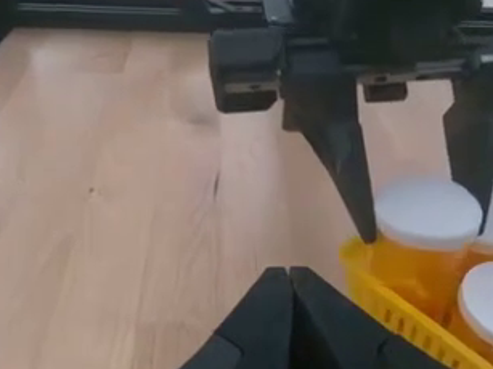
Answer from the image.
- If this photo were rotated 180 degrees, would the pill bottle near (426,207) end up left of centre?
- yes
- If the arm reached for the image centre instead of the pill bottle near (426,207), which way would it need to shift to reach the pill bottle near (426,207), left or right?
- right
